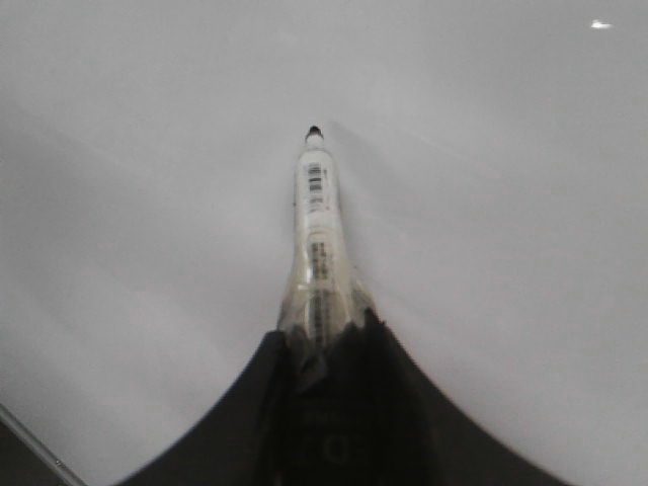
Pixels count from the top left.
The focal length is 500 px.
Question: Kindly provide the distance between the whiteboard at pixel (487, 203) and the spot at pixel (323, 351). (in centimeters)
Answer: about 12.2 cm

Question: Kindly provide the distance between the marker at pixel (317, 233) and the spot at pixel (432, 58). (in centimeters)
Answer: about 8.7 cm

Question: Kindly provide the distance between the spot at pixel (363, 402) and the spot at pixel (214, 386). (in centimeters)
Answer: about 22.7 cm

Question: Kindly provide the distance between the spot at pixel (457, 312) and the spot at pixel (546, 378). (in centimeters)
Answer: about 4.1 cm

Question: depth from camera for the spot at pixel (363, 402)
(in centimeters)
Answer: about 8.3 cm

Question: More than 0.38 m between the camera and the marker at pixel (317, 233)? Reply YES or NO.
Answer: NO

